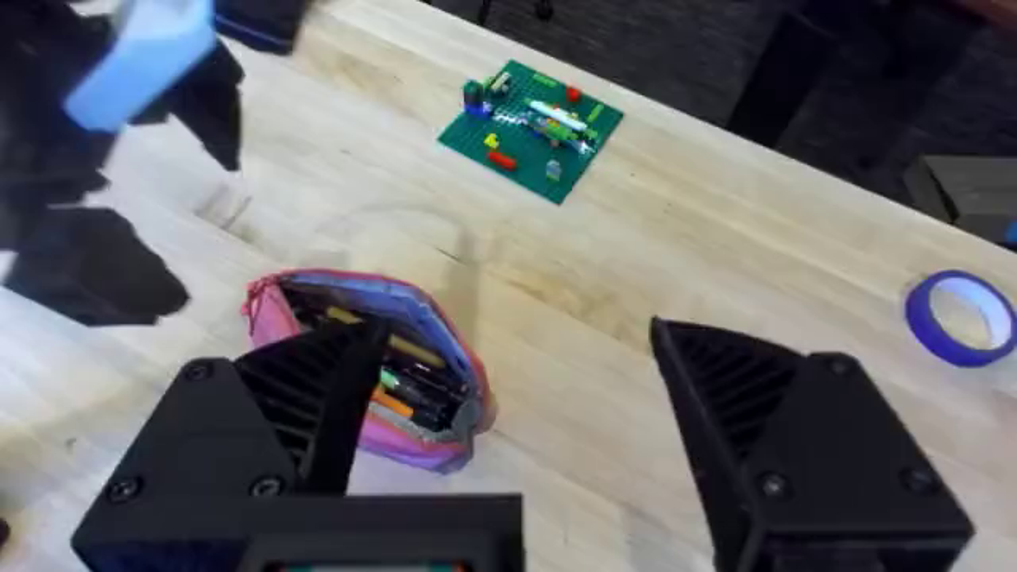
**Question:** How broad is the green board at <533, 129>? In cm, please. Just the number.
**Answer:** 16.6

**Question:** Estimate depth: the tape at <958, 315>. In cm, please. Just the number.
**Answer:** 59.1

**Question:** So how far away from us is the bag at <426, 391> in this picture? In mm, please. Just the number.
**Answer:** 483

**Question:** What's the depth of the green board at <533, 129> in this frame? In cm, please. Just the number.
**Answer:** 66.9

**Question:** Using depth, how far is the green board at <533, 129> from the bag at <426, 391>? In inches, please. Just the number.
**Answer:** 13.3

